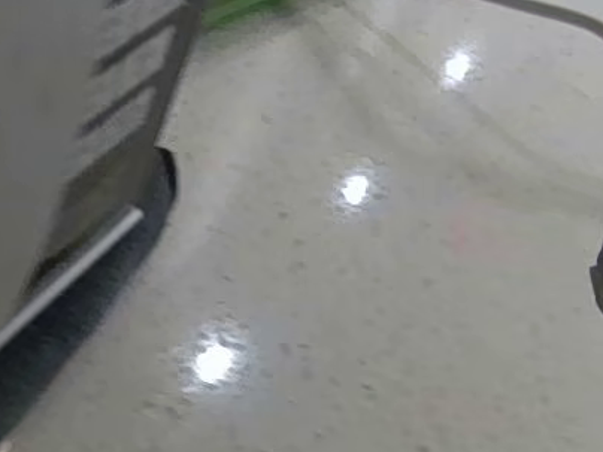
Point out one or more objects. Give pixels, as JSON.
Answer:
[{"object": "thin white cord", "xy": [569, 14]}]

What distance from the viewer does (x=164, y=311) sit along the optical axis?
1.102ft

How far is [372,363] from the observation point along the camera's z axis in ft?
1.16

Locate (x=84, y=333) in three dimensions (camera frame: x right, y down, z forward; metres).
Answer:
(-0.067, 0.033, 0.290)

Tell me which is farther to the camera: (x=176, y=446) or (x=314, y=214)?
(x=314, y=214)

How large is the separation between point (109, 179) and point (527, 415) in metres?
0.19

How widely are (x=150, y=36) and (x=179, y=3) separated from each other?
12 mm

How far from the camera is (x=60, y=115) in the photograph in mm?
155

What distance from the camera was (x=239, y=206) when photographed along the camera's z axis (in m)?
0.38

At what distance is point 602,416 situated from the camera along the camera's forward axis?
37.9 cm

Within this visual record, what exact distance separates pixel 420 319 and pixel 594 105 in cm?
20.5

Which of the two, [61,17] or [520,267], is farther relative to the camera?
[520,267]

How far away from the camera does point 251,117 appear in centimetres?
42.2

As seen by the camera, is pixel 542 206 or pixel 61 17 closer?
pixel 61 17

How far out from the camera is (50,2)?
0.13 m

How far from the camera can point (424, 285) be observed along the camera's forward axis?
0.39 m

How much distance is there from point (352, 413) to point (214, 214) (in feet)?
0.31

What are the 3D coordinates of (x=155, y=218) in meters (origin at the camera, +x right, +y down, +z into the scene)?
(-0.052, -0.003, 0.334)
